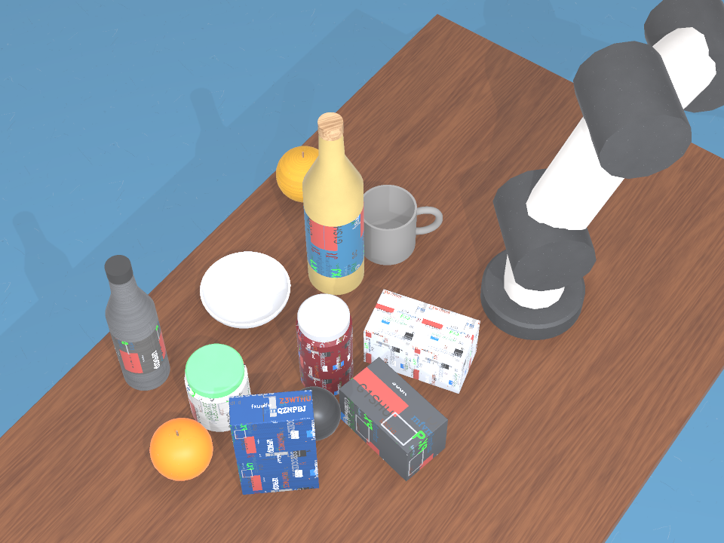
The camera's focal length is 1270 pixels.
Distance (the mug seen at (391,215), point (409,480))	0.4 m.
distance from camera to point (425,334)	1.6 m.
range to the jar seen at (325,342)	1.5 m.
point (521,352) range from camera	1.6 m.
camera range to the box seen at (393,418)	1.5 m.
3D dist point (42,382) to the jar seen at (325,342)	1.1 m.
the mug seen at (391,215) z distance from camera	1.8 m.
